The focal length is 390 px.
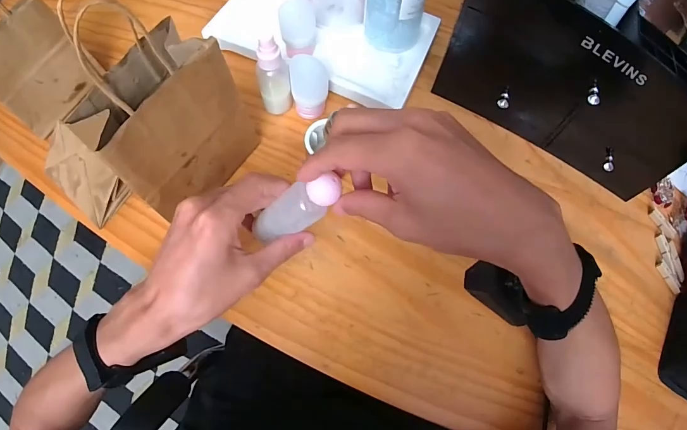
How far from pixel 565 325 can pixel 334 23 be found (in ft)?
1.30

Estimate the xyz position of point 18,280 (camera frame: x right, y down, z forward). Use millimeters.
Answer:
(-1110, 266, 990)

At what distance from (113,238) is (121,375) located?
0.506 feet

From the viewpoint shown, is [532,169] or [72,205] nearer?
[72,205]

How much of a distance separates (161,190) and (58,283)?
1.09 m

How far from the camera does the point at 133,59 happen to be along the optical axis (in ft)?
0.81

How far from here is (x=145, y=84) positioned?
0.27 m

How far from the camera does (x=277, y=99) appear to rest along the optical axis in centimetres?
38.1

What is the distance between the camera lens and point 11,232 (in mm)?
1038

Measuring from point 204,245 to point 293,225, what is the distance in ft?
0.23

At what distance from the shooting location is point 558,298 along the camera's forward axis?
214mm

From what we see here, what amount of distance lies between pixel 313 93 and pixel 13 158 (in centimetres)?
40.6

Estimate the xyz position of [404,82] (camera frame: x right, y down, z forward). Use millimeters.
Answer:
(70, -140, 400)

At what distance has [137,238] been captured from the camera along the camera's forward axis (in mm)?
344

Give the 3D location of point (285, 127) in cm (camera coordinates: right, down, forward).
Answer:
(-6.0, -9.3, 40.2)

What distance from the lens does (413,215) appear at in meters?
0.21

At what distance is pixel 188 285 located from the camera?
0.24 metres

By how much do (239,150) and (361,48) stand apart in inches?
7.49

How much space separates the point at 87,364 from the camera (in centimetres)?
23.2
